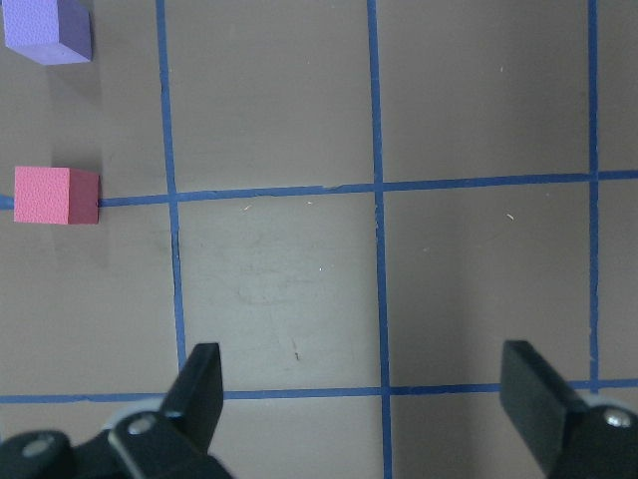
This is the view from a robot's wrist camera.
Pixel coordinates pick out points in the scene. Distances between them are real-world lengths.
Length of the straight line joining point <197, 264> and point <274, 223>? Answer: 4.0 inches
Length of the straight line joining point <596, 182> and point <23, 69>? Answer: 26.2 inches
Length of the straight line joining point <86, 38> and point <399, 197>? Answer: 15.5 inches
